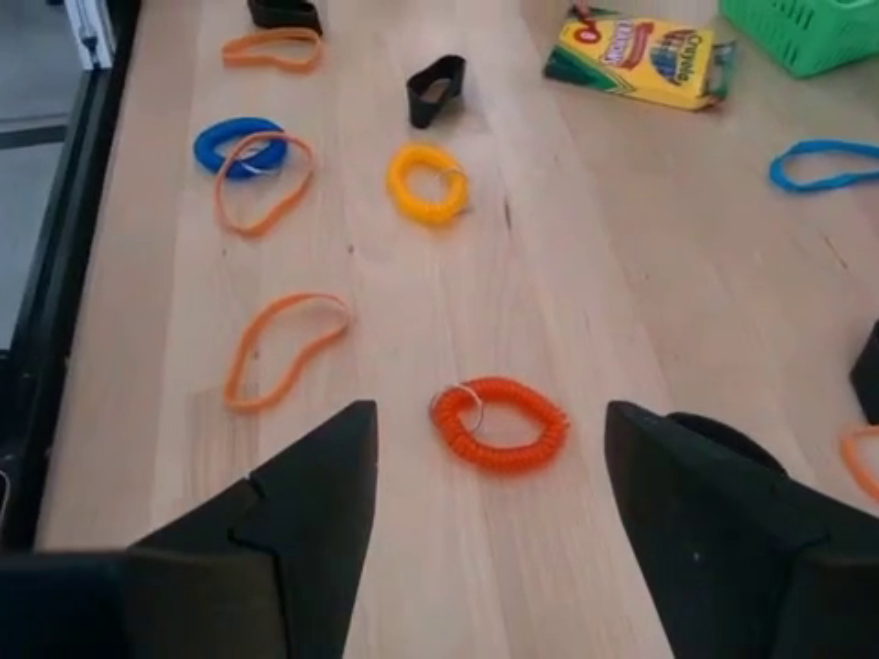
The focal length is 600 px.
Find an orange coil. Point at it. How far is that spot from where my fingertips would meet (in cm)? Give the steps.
Where the fingertips would meet: at (502, 428), depth ≈ 10.9 cm
Orange coil: at (486, 390), depth ≈ 27.1 cm
Ahead = object depth - fingertip depth = 27.1 - 10.9 = 16.2 cm
Right of the fingertips ≈ 0.8 cm
Down from the fingertips ≈ 1.0 cm
Distance = √(ahead² + right² + down²) = √(16.2² + 0.8² + 1.0²) = 16.3 cm
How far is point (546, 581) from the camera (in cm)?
23.3
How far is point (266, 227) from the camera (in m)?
0.330
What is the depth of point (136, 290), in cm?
31.3
